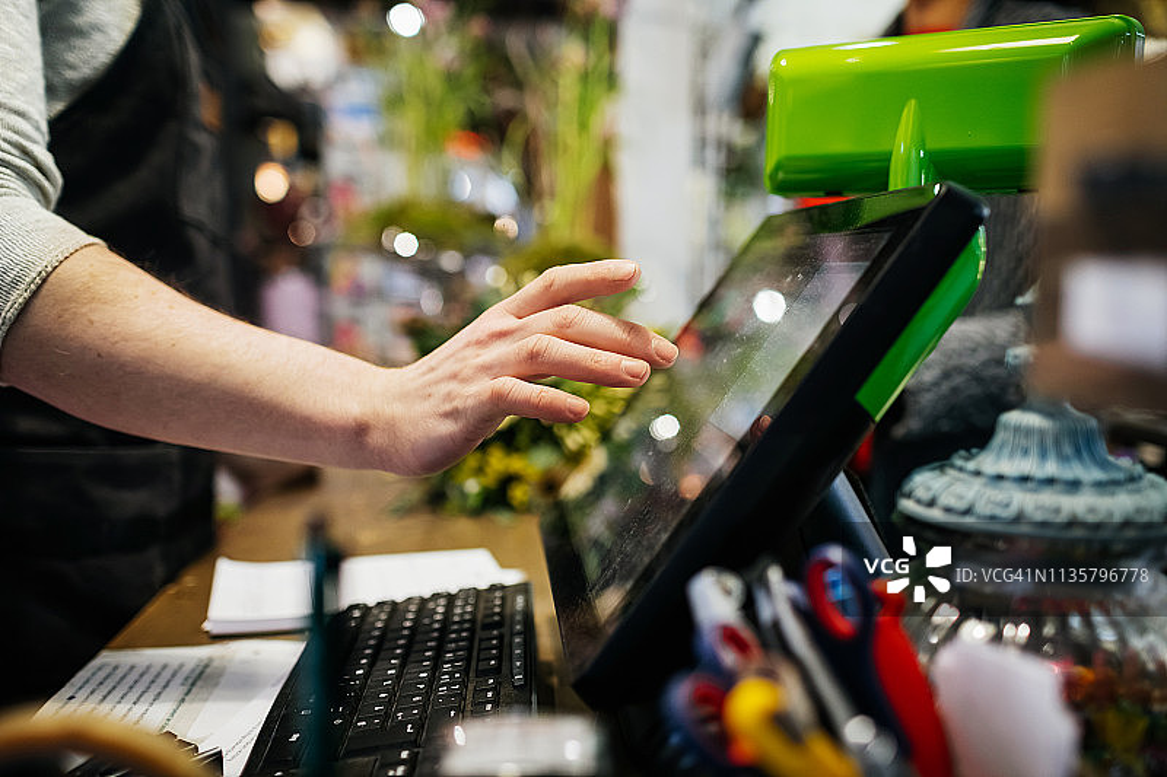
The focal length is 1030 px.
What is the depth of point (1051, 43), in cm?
51.6
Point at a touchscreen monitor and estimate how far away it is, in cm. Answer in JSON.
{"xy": [737, 414], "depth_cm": 42.9}
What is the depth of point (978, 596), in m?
0.43
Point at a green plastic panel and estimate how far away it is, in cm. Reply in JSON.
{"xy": [944, 112], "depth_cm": 53.2}
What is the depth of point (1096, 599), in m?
0.42
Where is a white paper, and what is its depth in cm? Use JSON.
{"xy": [358, 583], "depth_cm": 70.6}
